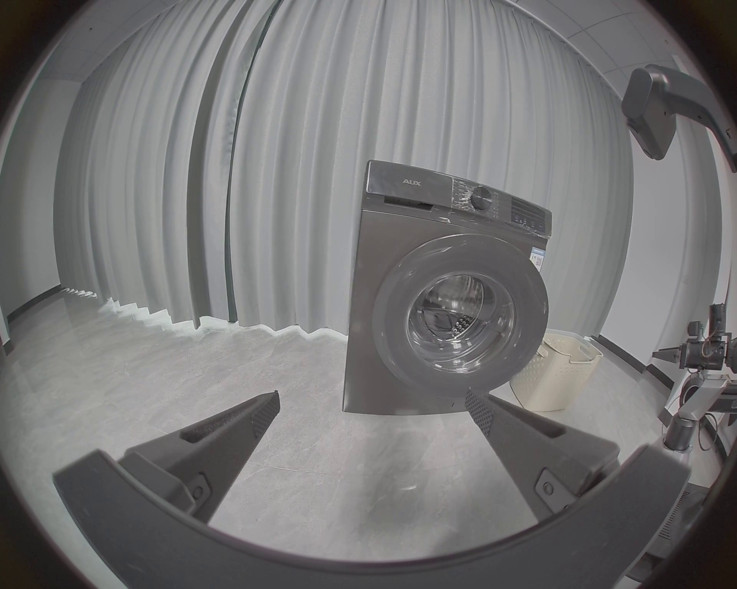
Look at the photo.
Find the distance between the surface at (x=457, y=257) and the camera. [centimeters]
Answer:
I'd say 44.8 cm.
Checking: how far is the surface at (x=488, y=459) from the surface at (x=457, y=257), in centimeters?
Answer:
My estimate is 73.6 cm.
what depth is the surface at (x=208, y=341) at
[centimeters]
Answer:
96.8 cm or so.
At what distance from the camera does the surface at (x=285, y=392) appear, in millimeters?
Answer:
Its depth is about 769 mm.
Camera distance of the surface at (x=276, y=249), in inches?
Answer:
Around 40.1 in.
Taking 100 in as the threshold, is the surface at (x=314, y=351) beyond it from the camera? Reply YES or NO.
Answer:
NO
